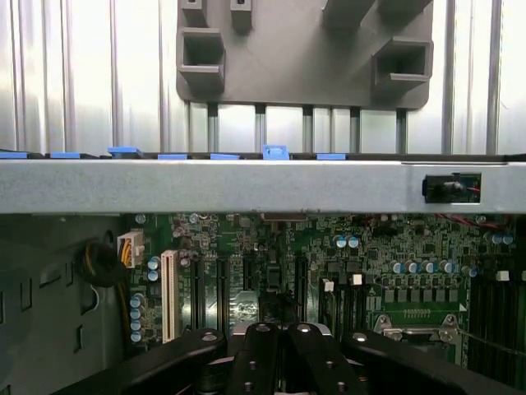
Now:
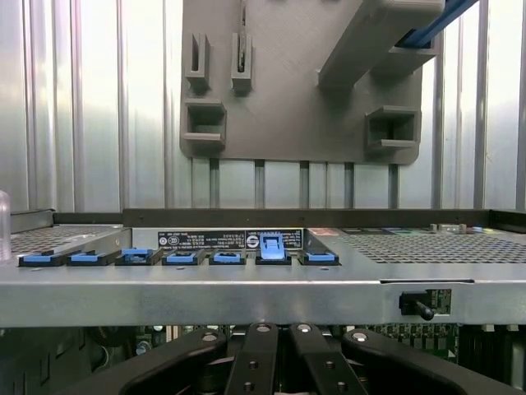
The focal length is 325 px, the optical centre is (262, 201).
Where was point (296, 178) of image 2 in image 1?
[299, 126]
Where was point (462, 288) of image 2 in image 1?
[494, 172]
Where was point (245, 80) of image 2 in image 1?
[245, 13]
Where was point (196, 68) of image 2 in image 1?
[192, 1]
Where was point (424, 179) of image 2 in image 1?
[434, 126]
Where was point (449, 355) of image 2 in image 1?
[461, 309]
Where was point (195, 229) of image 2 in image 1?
hidden
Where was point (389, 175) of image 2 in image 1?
[396, 122]
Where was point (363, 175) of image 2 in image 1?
[369, 122]
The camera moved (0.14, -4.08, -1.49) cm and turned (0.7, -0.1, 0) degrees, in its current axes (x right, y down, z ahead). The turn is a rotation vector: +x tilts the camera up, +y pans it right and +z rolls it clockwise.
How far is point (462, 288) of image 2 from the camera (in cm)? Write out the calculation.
In image 1: (494, 172)
Lens distortion: small
Without the rotation = (494, 172) rotated by (-0.7, 0.1, 0) degrees = (495, 176)
Parallax in y = 176 − 288 = -112 px
Pixels from centre = 176 − 201 = -25 px
Depth = (focal length × move down − pixels from centre × move ahead) ÷ parallax = (325 × (-4.08) − (-25) × (-1.49)) ÷ (-112) = (-1326 − 37.25) ÷ (-112) = -1363.25 ÷ (-112) = 12.2 cm
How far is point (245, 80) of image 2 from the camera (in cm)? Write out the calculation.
In image 1: (245, 13)
Lens distortion: small
Without the rotation = (245, 13) rotated by (-0.7, 0.1, 0) degrees = (246, 18)
Parallax in y = 18 − 80 = -62 px
Pixels from centre = 18 − 201 = -183 px
Depth = (focal length × move down − pixels from centre × move ahead) ÷ parallax = (325 × (-4.08) − (-183) × (-1.49)) ÷ (-62) = (-1326 − 272.67) ÷ (-62) = -1598.67 ÷ (-62) = 25.8 cm
